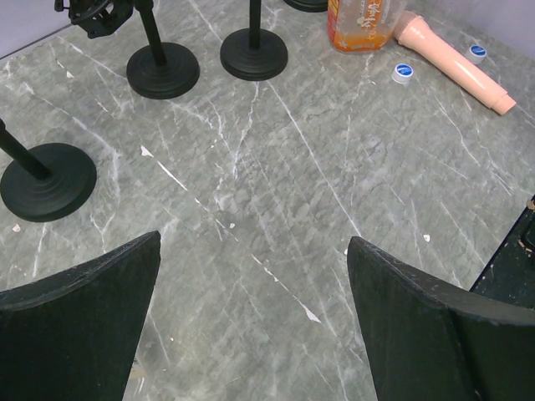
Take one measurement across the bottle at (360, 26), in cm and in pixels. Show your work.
Physical size ≈ 10.4 cm
Edge pixels: (328, 26), (394, 26)
Size in the image = 394 - 328 = 66 px
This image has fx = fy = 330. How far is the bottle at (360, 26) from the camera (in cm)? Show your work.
Depth = focal length * physical size / size in the image = 330 * 10.4 / 66 = 52.0 cm
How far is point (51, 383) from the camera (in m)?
0.076
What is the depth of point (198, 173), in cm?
43.4
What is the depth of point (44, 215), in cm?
38.8
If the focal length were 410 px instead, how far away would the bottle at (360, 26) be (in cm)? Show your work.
Depth = focal length * physical size / size in the image = 410 * 10.4 / 66 = 64.6 cm
